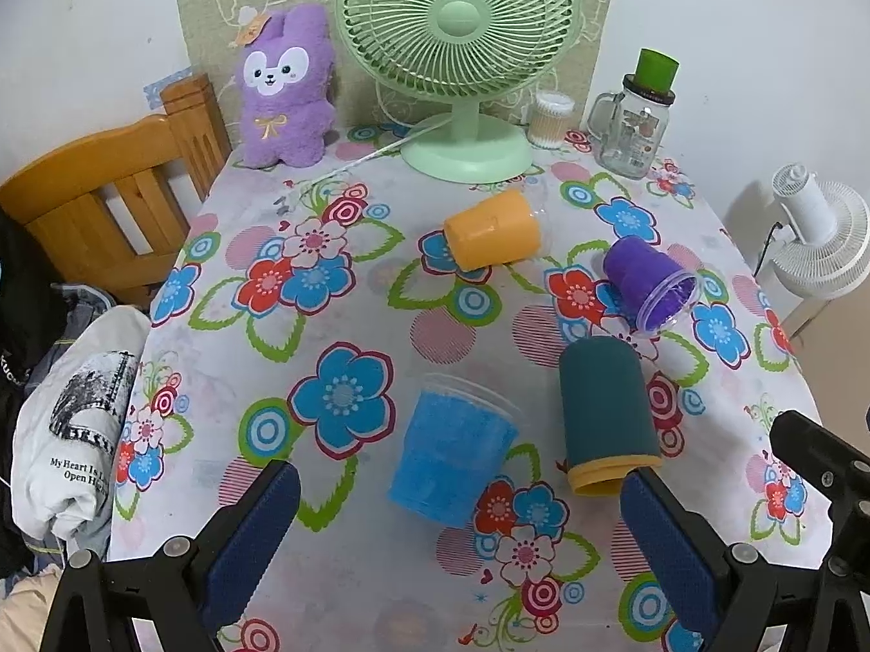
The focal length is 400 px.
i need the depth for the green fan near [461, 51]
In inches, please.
The camera is 10.8 in from the green fan near [461, 51].
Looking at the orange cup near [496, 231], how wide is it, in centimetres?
roughly 8.1 cm
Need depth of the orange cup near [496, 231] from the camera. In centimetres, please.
Estimated at 33.0 cm.
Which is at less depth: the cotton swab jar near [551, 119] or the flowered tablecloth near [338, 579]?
The flowered tablecloth is in front.
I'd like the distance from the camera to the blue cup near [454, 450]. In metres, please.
I'd estimate 0.221 m.
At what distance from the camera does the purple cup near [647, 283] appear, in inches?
Roughly 12.0 in.
